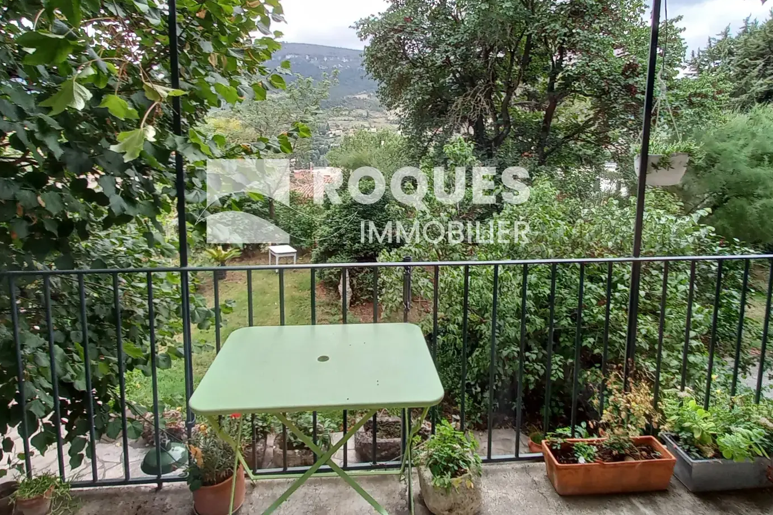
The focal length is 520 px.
Less than 99 cm from the camera: is that where the green leafy plant in pot at pixel x=723, y=439 is? nope
How far away does the rectangular terracotta planter at pixel x=611, y=471 sit from the point where this was shot in centimeters? Answer in a sentence. I'd estimate 201 cm.
i need the depth for the grey metal planter box at pixel x=717, y=471
[centimeters] Tell me briefly. About 202 cm from the camera.
